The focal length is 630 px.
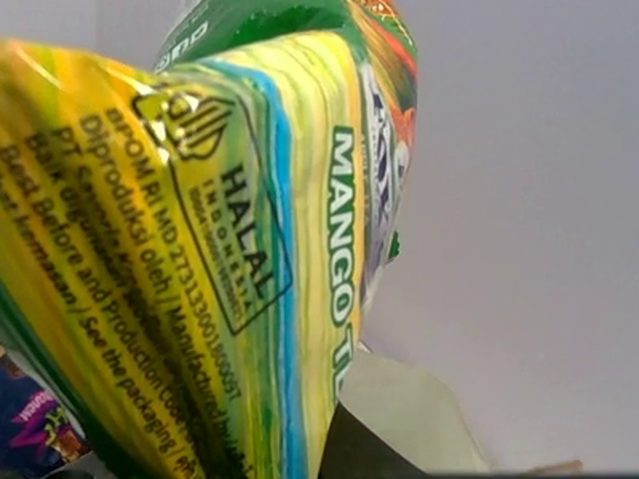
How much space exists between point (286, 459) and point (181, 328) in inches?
0.84

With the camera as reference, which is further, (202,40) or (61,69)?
(202,40)

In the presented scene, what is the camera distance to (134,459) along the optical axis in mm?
64

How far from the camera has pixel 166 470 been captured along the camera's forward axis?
6.5cm

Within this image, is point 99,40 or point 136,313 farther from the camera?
point 99,40

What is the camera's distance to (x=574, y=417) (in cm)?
59.6

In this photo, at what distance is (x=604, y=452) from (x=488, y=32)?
0.40m

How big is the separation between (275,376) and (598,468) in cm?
62.9

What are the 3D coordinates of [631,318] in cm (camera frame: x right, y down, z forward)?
(25.9, 6.6, 52.5)

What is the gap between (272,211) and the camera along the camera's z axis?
0.212ft

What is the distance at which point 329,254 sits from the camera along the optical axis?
0.242 ft

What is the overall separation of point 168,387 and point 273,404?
0.01m

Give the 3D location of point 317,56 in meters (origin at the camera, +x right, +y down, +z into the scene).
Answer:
(0.000, -0.023, 0.082)

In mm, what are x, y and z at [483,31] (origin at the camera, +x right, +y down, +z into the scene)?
(134, -170, 537)

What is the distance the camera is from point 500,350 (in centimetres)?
63.4

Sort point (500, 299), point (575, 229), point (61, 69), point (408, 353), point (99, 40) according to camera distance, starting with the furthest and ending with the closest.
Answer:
point (99, 40)
point (408, 353)
point (500, 299)
point (575, 229)
point (61, 69)

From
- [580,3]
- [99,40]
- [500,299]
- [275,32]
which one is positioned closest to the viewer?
[275,32]

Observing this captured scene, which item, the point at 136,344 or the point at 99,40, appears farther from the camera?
the point at 99,40

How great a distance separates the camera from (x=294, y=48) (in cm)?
8.2

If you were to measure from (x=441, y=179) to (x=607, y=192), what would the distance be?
0.512ft

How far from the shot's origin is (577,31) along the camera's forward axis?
0.49m

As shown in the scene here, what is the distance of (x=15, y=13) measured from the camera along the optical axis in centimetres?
82.8
